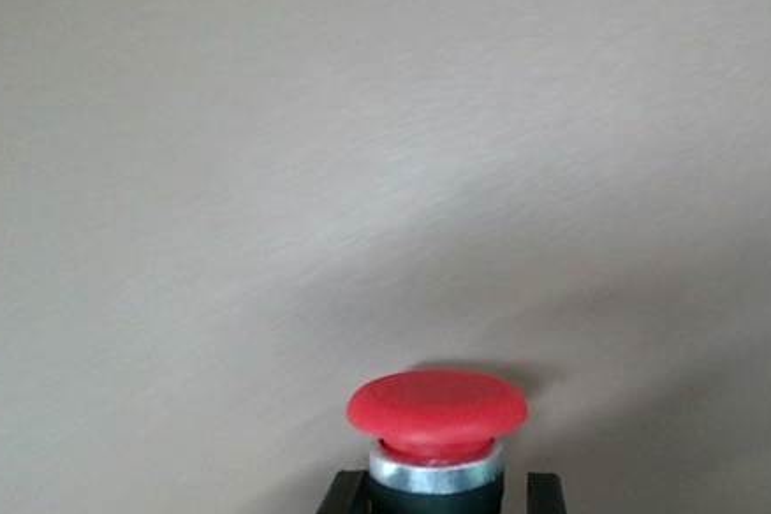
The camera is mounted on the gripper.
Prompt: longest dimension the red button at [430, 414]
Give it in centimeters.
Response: 3.8 cm

